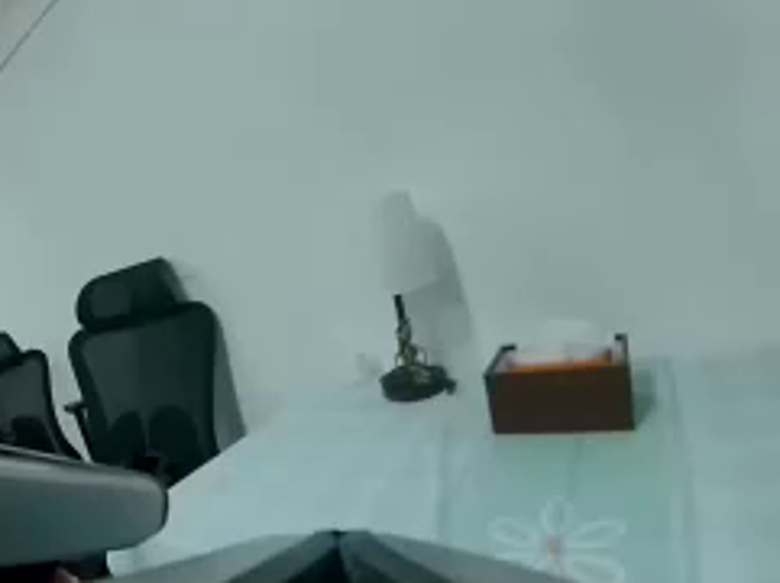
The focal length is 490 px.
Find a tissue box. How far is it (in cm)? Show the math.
Position in the image: (558, 393)
Edge pixels: (486, 390), (628, 381)
Size in pixels = √((628 - 486)² + (390 - 381)²) = 142 px
Actual size ≈ 19.4 cm
Distance = focal length · actual size / size in pixels = 490 · 19.4 / 142 = 66.9 cm
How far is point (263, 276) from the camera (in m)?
1.19
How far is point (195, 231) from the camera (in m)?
1.28
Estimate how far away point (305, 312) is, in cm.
115.1
